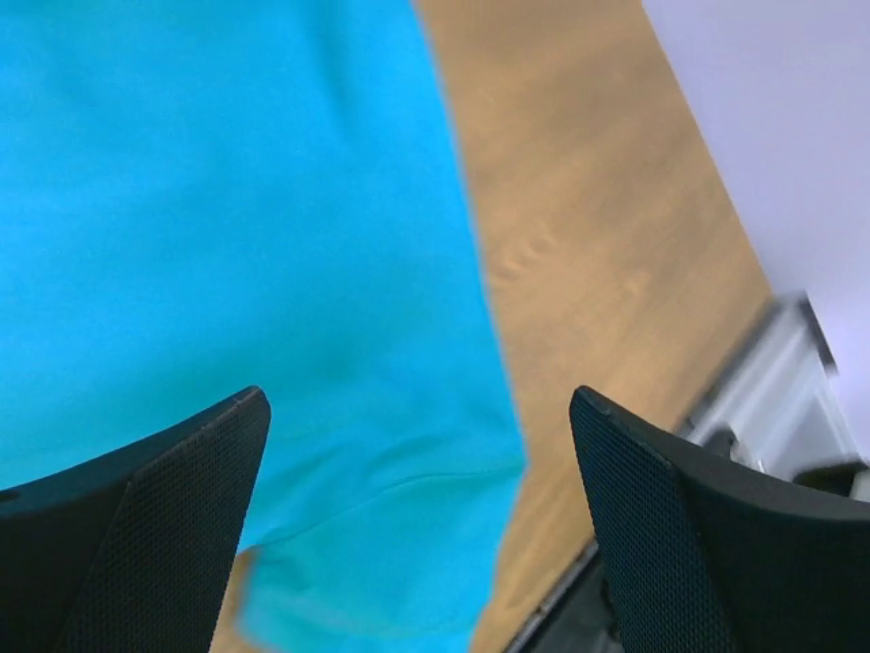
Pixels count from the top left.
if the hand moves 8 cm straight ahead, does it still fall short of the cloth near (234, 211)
yes
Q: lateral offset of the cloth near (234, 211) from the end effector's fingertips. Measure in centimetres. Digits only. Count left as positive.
9.5
